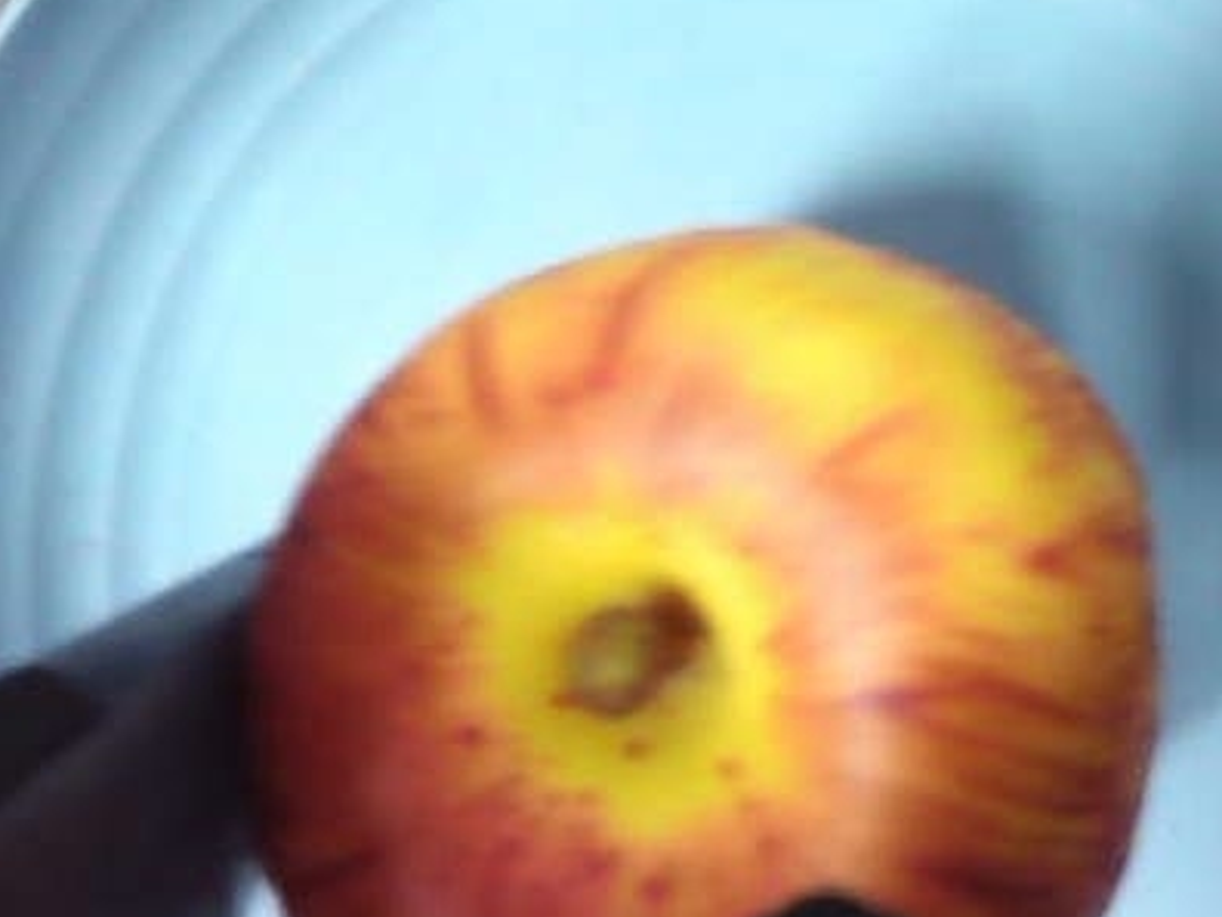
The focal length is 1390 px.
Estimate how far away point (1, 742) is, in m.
0.09
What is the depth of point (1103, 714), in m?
0.09
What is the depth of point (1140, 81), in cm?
15.0
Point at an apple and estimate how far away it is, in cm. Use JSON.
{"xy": [708, 597], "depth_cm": 8.8}
